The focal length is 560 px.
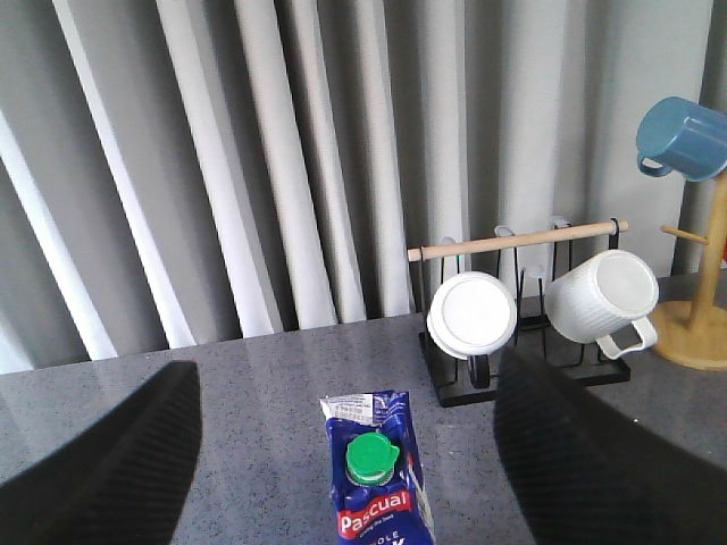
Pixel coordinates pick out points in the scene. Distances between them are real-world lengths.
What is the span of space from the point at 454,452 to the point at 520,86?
17.02 inches

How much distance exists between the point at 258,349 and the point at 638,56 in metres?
0.625

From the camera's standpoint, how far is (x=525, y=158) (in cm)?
72.5

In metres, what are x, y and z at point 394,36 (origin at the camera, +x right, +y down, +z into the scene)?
(0.036, -0.247, 0.657)

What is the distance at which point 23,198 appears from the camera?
0.686 metres

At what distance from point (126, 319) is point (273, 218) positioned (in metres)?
0.258

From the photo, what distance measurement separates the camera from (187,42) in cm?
61.5

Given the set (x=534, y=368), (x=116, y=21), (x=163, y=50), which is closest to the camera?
(x=534, y=368)

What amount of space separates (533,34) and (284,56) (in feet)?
0.944

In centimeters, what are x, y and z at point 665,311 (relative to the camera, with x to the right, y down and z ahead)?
(40.3, 8.6, 75.1)

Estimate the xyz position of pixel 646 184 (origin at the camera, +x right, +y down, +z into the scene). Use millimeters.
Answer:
(383, -85, 760)

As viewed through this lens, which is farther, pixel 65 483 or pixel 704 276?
pixel 704 276

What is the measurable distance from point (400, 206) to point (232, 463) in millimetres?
374

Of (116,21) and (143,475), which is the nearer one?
(143,475)

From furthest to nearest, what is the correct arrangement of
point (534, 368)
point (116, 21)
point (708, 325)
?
1. point (708, 325)
2. point (116, 21)
3. point (534, 368)

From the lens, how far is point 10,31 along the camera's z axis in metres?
0.608

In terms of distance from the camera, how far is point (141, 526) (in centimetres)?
8.5

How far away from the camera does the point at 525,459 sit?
10.0 centimetres

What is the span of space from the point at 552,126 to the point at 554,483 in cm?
67.0

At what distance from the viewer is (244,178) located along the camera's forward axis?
72.2 centimetres

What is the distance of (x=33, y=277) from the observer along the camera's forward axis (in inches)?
30.84

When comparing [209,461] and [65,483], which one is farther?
[209,461]

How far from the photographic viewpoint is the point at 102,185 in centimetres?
73.0
